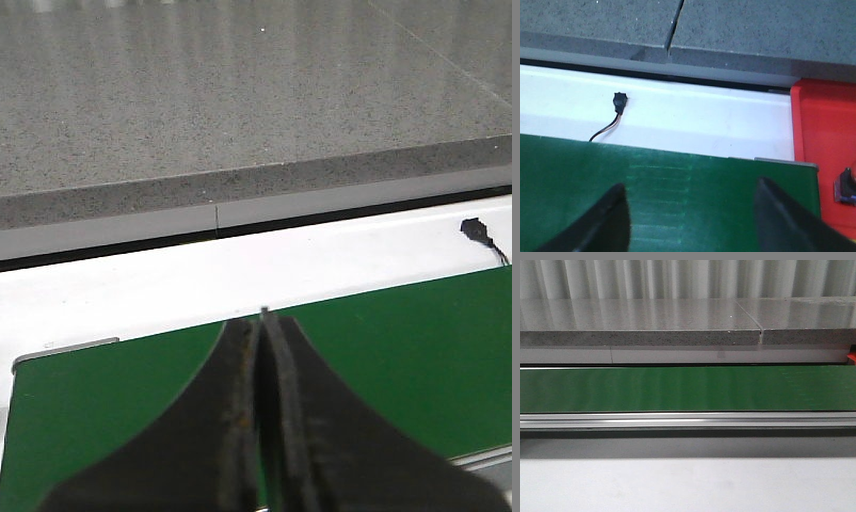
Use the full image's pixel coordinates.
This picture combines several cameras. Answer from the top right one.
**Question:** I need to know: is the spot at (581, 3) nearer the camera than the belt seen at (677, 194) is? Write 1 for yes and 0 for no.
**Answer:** 0

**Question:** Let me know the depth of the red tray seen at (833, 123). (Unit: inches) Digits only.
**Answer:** 18

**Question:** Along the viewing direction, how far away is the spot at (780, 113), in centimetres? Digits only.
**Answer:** 48

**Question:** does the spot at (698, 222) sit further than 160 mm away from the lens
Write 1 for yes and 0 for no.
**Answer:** 1

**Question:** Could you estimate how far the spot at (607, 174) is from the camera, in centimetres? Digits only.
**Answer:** 36

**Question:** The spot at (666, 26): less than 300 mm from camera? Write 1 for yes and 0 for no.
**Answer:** 0

